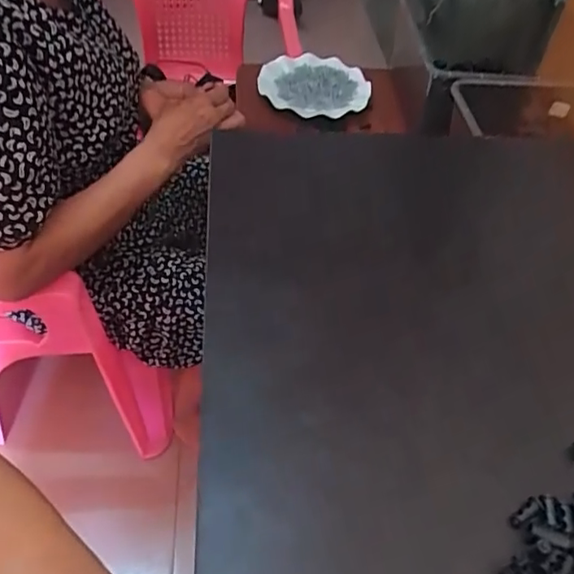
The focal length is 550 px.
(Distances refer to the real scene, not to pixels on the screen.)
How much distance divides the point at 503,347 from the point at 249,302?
169 mm

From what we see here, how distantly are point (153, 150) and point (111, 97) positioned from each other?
0.266 feet

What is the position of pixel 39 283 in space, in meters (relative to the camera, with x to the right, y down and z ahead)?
(-0.288, -0.004, 0.641)

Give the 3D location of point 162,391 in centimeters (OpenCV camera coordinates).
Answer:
(-21.3, 17.8, 94.2)

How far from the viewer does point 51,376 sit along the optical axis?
1.142 metres

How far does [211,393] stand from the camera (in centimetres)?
32.0

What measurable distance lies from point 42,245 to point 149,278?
0.207 metres

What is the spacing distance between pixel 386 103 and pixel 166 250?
47.3 cm

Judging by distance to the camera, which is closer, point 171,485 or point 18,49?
point 18,49

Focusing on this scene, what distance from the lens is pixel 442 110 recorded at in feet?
2.729

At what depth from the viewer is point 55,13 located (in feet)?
2.134

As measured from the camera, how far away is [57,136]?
0.636 m

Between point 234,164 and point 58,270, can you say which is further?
point 58,270

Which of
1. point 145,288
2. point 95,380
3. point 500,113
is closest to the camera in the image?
point 145,288

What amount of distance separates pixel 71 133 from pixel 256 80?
1.549ft

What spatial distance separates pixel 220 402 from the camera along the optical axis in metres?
0.319

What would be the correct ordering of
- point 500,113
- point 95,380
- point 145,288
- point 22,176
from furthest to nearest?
point 95,380, point 500,113, point 145,288, point 22,176

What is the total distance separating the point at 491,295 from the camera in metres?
0.390

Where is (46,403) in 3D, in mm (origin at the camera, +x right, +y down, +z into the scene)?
(-511, 248, 1174)

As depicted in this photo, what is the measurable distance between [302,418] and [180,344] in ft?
1.836

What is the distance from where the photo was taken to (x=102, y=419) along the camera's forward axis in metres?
1.190

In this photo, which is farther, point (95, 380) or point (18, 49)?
point (95, 380)

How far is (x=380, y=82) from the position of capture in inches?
38.52
